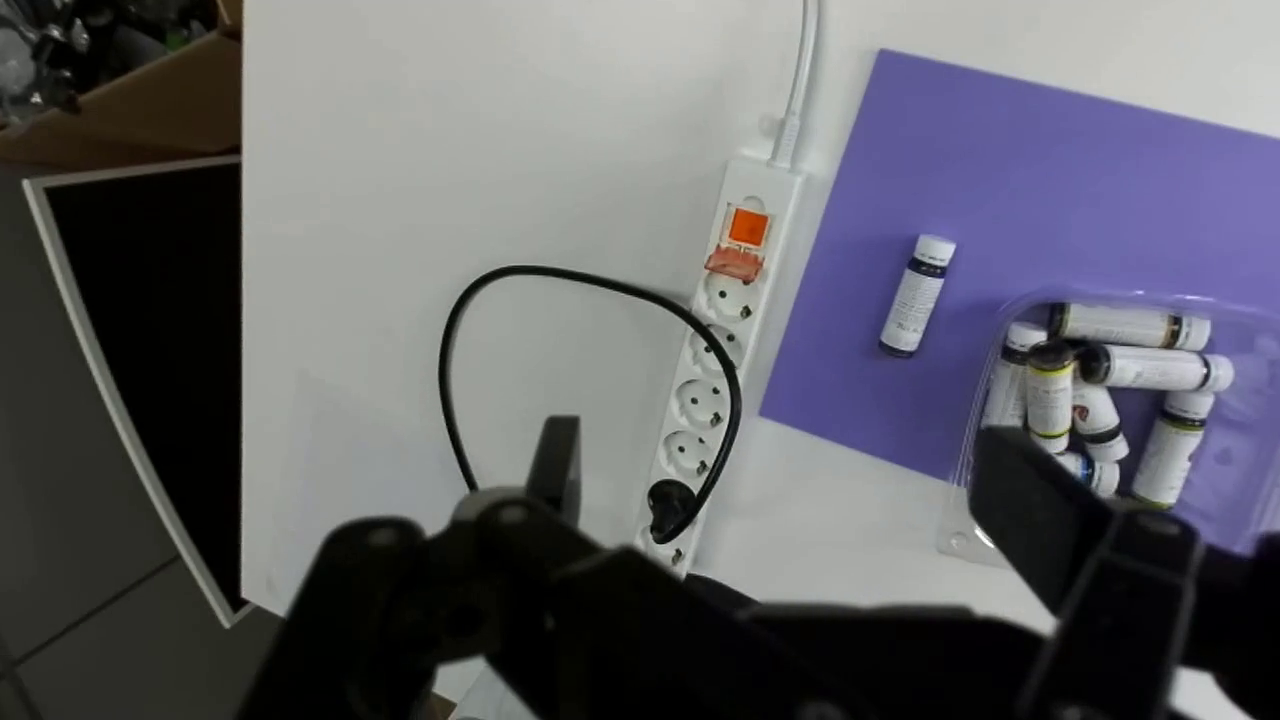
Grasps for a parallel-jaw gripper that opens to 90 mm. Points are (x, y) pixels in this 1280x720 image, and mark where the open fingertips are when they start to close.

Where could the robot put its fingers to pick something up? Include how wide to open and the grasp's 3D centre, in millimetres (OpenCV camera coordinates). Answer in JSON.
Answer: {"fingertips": [[880, 283], [950, 303]], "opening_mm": 45, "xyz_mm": [177, -46, 478]}

